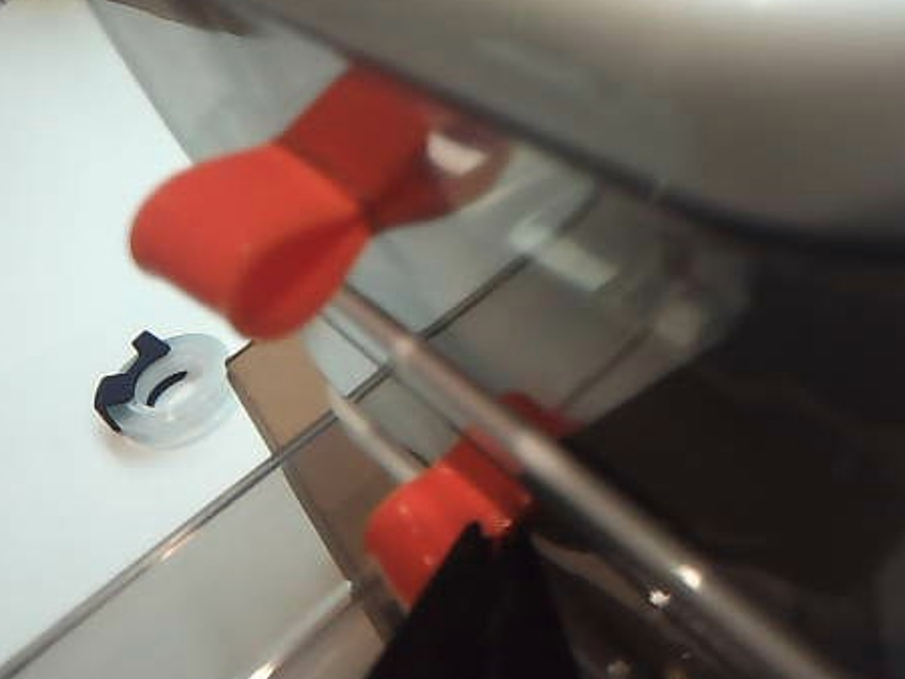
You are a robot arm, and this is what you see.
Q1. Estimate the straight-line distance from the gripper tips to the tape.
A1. Approximately 33.2 cm

